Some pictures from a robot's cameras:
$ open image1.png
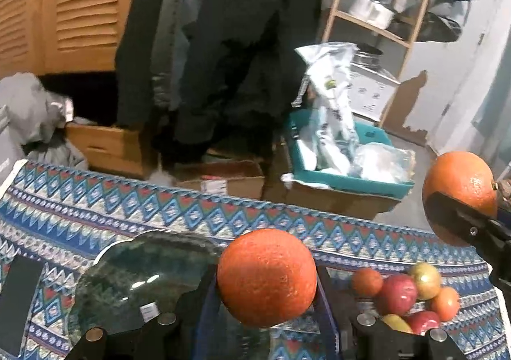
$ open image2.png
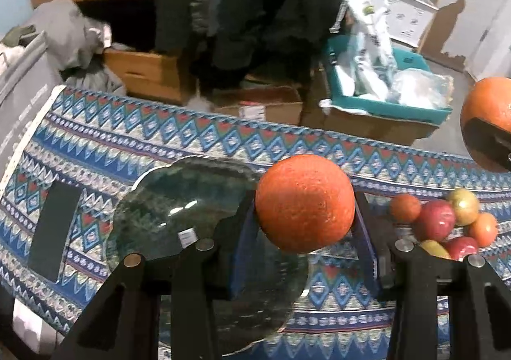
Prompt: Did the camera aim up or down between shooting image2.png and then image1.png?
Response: Up.

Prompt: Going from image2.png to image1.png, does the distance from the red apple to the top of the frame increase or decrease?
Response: Increase.

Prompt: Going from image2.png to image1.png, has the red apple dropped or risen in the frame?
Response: Dropped.

